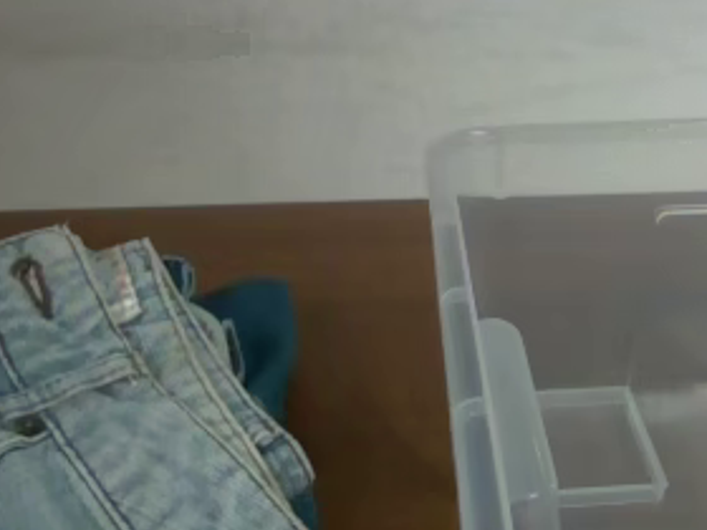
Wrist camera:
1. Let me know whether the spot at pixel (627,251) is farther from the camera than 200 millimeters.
Yes
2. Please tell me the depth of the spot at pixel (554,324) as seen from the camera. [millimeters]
388 millimeters
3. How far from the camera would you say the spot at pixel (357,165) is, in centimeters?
63.3 centimeters
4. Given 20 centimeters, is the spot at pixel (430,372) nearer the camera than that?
No
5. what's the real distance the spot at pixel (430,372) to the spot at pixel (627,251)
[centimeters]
12.4 centimeters
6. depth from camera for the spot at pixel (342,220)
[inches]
24.4 inches
